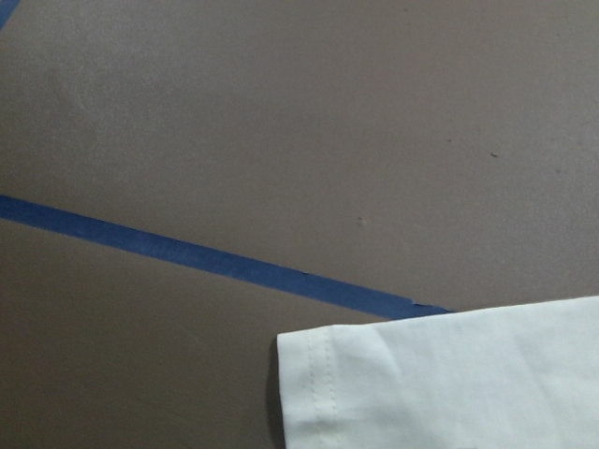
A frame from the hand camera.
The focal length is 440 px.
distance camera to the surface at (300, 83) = 21.3 centimetres
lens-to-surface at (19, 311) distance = 17.2 centimetres
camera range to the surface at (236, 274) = 17.8 centimetres
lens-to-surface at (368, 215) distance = 18.8 centimetres
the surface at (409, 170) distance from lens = 19.6 centimetres
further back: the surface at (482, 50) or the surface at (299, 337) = the surface at (482, 50)
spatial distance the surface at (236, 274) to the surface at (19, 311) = 8.7 centimetres
